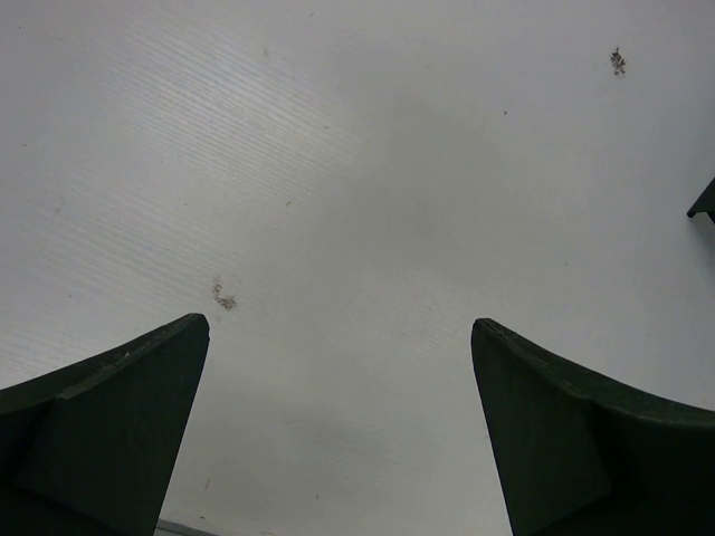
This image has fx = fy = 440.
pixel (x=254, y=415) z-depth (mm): 274
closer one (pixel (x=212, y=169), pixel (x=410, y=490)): pixel (x=212, y=169)
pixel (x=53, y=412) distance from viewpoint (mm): 74
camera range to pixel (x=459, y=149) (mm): 309
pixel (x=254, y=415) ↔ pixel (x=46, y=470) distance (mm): 209
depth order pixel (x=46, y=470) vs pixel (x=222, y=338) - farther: pixel (x=222, y=338)
